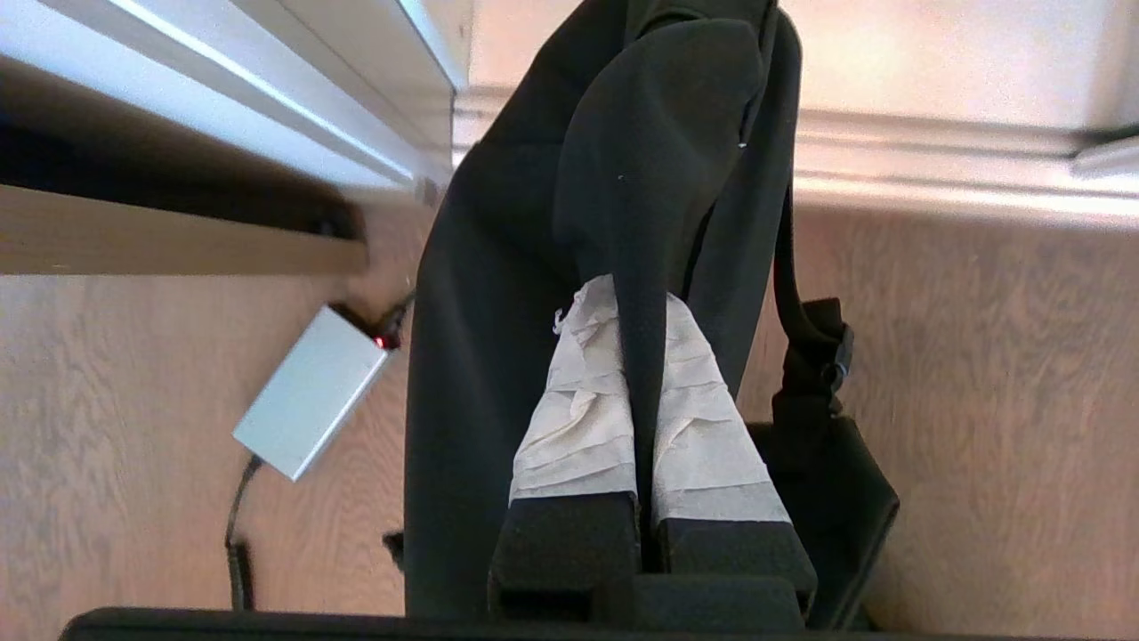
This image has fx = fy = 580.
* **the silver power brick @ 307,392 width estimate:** 4.2 inches
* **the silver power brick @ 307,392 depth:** 28.2 inches
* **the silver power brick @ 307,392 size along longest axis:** 8.3 inches
